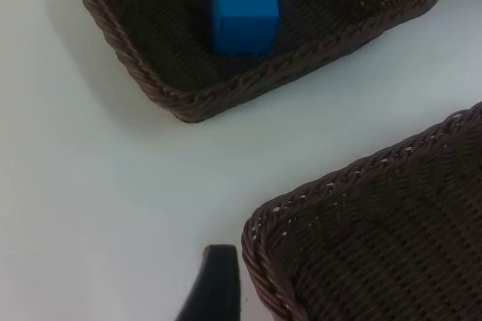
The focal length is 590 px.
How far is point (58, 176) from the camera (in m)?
0.469
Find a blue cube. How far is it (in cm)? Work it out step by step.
Location: (246, 9)
Endpoints: (212, 12), (278, 12)
Size in the image = 278 - 212 = 66 px
Real size ≈ 5.6 cm
Depth = focal length * real size / size in the image = 590 * 5.6 / 66 = 50.1 cm
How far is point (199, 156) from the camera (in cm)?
48.8
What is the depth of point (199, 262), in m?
0.437
